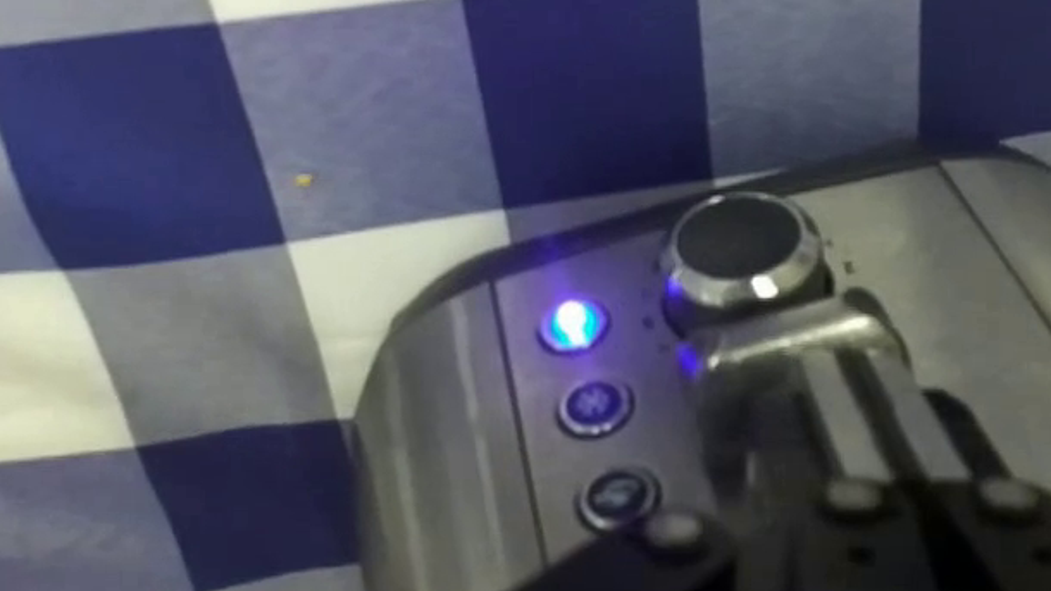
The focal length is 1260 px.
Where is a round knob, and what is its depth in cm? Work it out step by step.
Pixel: (740, 262)
Edges: (663, 271), (817, 233)
Apparent span = √((817 - 663)² + (271 - 233)²) = 159 px
Physical span ≈ 2.4 cm
Depth = focal length × physical span / apparent span = 1260 × 2.4 / 159 = 19.0 cm
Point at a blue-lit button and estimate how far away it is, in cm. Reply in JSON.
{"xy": [602, 400], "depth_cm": 19.1}
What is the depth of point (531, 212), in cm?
24.2
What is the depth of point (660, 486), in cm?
17.8
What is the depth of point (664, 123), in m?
0.235
